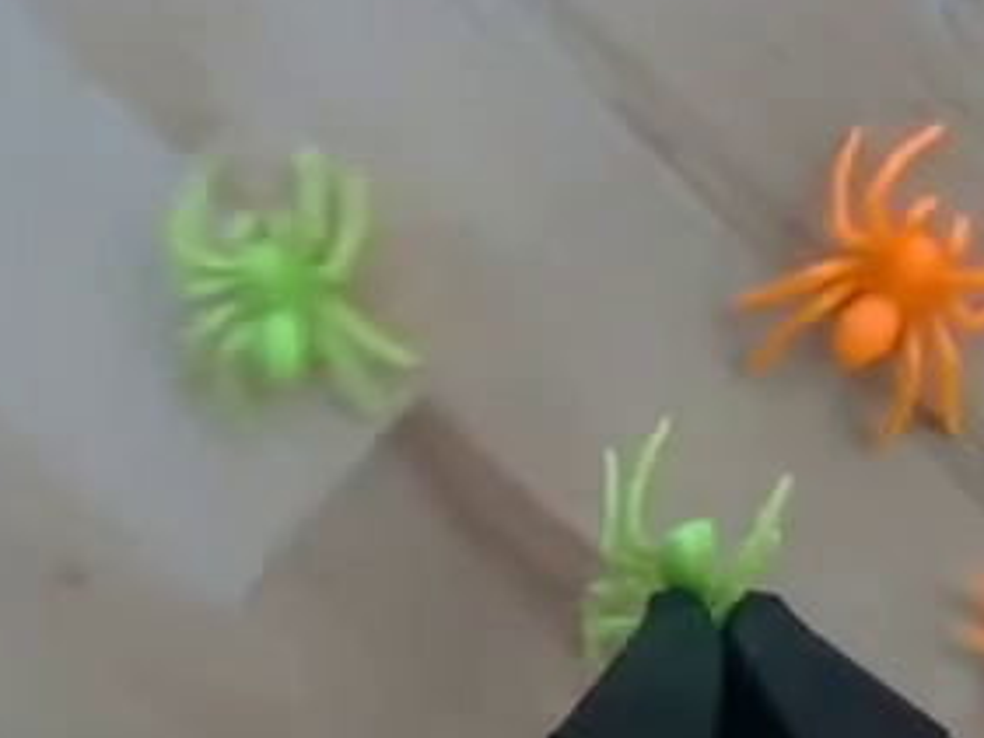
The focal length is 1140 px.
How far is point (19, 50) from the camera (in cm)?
12.7
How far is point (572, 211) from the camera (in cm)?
12.4
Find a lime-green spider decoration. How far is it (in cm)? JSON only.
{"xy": [635, 557], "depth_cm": 13.4}
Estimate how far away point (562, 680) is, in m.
0.142
